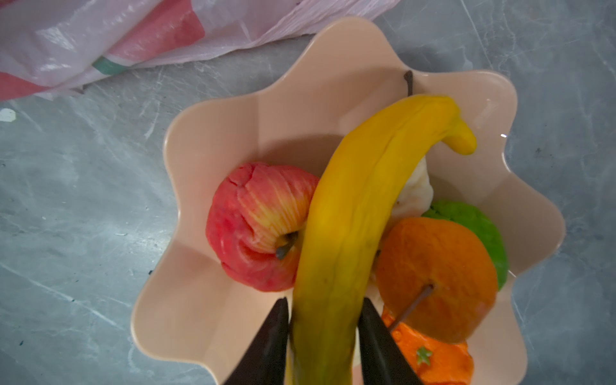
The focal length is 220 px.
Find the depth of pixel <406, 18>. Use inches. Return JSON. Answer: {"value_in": 7.1}
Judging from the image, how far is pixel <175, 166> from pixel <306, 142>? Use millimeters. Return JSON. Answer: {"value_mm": 77}
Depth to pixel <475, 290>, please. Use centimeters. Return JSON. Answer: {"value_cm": 9.5}
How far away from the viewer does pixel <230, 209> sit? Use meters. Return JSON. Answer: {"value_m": 0.100}
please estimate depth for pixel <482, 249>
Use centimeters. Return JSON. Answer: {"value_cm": 10.4}
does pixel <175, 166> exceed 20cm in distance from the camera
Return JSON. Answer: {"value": false}
